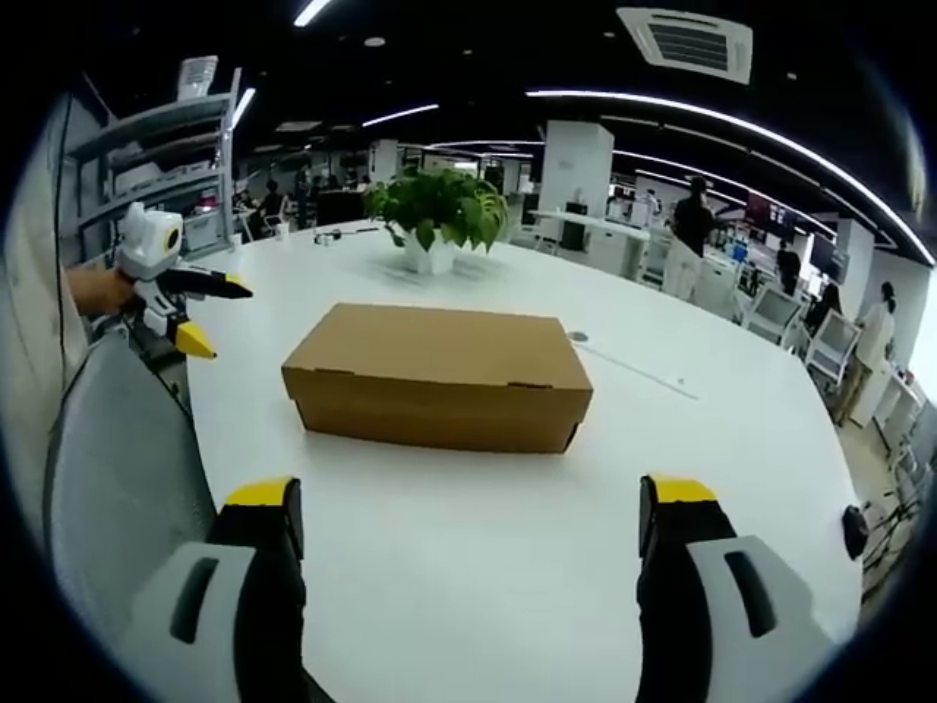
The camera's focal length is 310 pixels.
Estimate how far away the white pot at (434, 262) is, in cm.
84.6
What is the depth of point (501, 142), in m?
5.357
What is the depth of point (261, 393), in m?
0.348
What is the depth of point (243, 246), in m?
1.224
